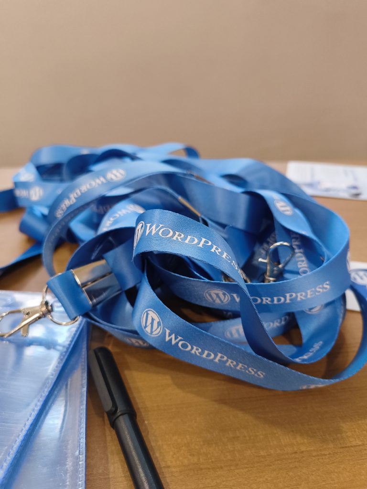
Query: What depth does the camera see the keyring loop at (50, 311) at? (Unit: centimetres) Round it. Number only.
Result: 25
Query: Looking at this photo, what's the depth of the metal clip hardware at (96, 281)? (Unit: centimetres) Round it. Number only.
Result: 26
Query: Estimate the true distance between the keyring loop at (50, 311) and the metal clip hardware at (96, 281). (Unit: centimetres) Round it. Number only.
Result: 3
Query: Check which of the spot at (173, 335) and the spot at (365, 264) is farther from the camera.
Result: spot at (365, 264)
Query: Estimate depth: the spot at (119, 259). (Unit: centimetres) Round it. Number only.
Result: 26
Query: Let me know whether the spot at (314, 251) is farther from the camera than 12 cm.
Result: Yes
